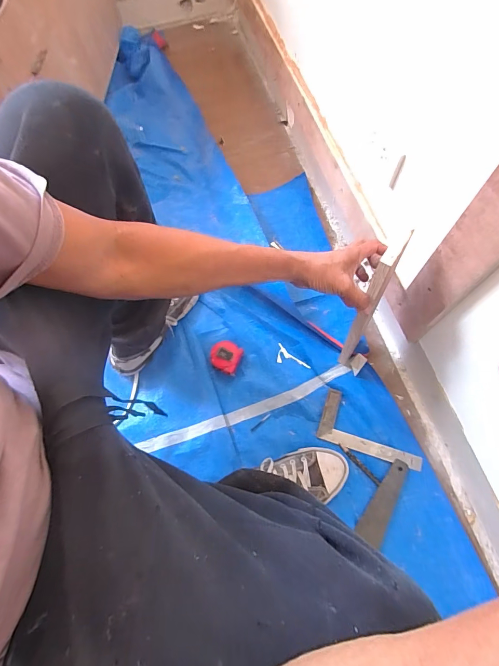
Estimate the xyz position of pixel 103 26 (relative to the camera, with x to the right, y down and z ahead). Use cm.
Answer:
(-38.6, -81.3, 91.6)

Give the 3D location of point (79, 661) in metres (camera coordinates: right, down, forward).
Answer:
(-0.130, 0.250, 0.281)

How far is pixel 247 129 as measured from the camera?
40.94 inches

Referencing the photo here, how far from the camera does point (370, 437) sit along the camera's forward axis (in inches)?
27.15

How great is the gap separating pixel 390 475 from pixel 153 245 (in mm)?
581

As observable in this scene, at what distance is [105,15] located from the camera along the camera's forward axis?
3.045ft

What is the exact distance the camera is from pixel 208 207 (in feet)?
2.925

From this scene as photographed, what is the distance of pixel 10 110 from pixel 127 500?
15.46 inches

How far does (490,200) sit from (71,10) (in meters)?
1.041

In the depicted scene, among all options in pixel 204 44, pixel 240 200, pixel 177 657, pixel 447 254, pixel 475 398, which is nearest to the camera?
pixel 177 657

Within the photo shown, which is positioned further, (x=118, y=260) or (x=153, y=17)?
(x=153, y=17)

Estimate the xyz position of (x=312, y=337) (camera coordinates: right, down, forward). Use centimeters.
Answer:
(13.8, 1.0, 76.3)

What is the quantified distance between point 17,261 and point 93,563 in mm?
253

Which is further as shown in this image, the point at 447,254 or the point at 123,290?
the point at 447,254

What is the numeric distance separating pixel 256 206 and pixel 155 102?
1.598 feet

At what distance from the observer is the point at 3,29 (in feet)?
2.217

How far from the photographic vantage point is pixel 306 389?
72.7 centimetres

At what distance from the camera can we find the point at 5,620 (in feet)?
0.897

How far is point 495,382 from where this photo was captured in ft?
1.820

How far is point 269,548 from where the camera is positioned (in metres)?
0.264

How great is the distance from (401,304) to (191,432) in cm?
47.6

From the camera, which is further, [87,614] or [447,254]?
[447,254]

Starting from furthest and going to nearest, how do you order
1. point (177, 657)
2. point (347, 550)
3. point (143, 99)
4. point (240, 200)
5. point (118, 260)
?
point (143, 99)
point (240, 200)
point (118, 260)
point (347, 550)
point (177, 657)
